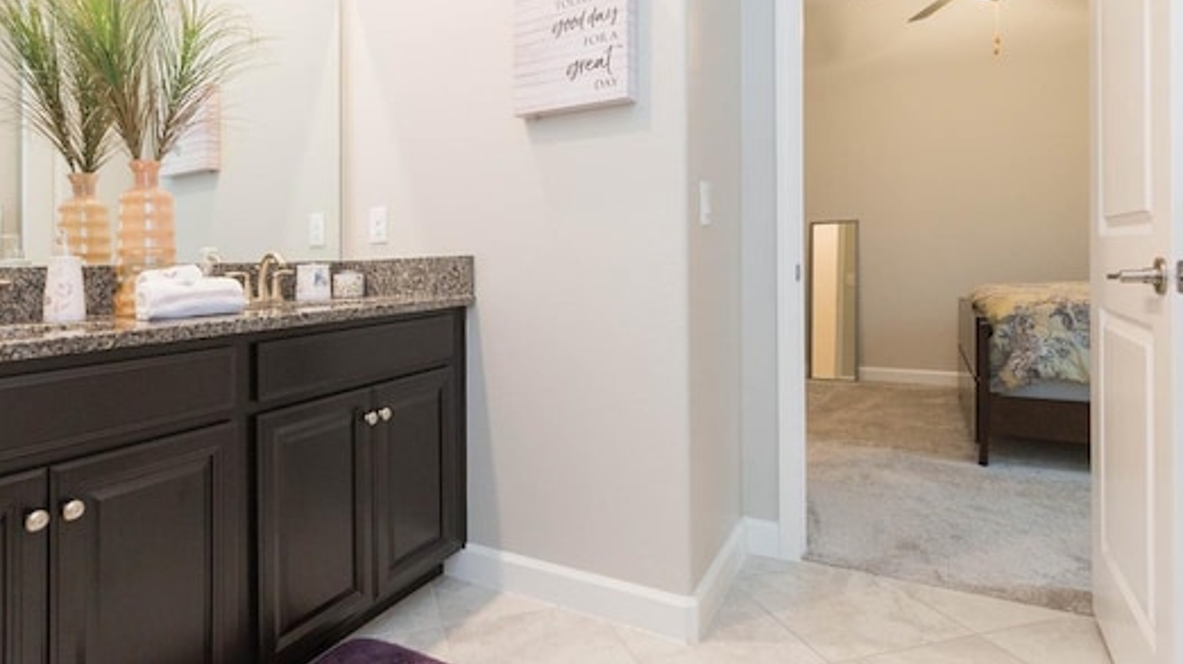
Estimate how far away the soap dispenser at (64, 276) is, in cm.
143.4
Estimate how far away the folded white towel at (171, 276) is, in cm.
144.2
